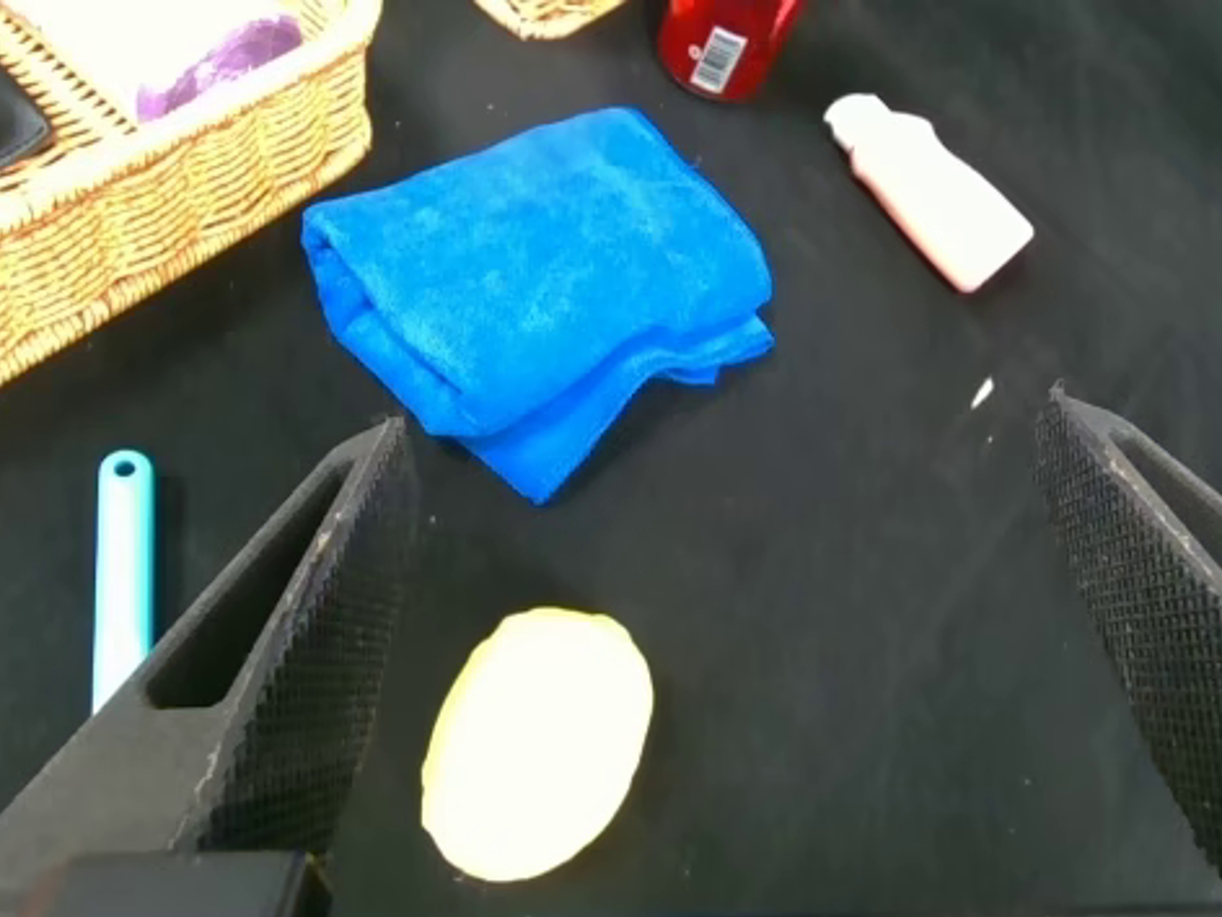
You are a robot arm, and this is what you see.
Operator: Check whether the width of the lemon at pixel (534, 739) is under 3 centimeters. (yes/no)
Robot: no
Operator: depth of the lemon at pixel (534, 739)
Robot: 232 millimeters
